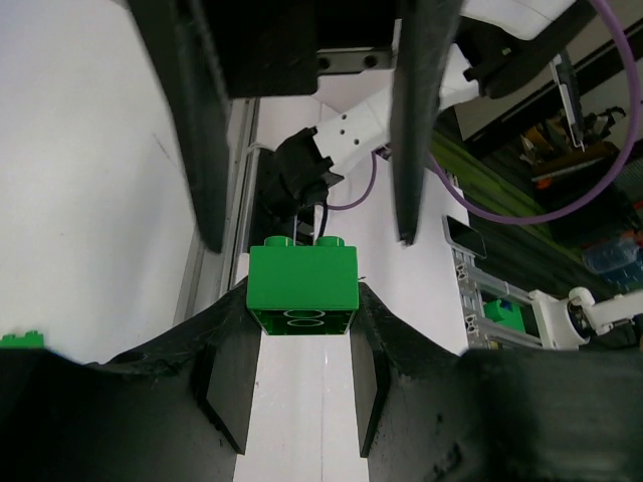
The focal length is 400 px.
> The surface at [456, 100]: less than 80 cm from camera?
Yes.
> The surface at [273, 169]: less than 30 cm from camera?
No.
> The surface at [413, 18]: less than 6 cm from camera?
No.
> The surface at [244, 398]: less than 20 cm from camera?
Yes.
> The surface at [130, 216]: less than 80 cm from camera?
Yes.
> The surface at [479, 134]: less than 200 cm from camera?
No.
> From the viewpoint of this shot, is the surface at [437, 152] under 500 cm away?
Yes.
